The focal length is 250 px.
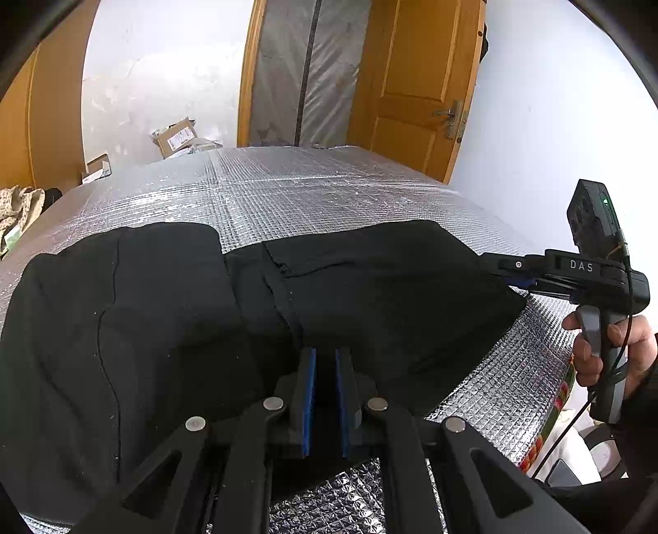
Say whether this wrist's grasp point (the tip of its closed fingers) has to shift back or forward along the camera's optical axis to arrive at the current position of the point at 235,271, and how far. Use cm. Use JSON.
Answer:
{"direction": "forward", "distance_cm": 3.4}

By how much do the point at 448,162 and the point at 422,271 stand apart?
0.991 m

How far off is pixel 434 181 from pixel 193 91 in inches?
50.31

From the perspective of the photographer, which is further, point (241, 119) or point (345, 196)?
point (241, 119)

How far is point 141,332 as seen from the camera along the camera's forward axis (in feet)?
0.342

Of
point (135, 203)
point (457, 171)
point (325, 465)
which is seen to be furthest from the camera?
point (457, 171)

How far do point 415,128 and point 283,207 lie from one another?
1129 millimetres

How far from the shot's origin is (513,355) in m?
0.153

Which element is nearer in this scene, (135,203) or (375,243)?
(375,243)

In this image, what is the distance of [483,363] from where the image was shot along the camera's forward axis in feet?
0.476

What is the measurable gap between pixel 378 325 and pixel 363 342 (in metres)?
0.017

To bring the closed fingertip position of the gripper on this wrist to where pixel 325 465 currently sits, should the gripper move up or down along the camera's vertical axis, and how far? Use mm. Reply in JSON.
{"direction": "down", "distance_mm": 43}

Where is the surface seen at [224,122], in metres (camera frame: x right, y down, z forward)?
(-0.555, -0.906, 1.079)

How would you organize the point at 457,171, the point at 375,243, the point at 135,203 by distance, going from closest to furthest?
the point at 375,243 < the point at 135,203 < the point at 457,171

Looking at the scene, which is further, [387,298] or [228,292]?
[387,298]

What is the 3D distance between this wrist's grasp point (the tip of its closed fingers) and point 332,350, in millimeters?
4

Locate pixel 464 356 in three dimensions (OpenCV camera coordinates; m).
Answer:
(0.092, 0.045, 0.146)

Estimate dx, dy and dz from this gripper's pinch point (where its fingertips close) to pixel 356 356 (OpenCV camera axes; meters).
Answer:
(0.016, 0.002, 0.001)

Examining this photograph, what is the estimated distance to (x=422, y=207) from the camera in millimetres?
355

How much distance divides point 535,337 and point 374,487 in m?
0.194

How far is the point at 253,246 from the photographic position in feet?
0.625

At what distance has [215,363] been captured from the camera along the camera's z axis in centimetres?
11.0

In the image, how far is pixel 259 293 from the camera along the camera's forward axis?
0.153 meters

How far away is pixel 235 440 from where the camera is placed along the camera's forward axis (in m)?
0.059

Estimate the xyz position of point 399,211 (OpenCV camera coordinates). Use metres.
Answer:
(0.100, -0.105, 0.324)

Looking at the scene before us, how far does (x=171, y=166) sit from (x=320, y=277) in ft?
1.477

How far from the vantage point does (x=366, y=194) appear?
353mm
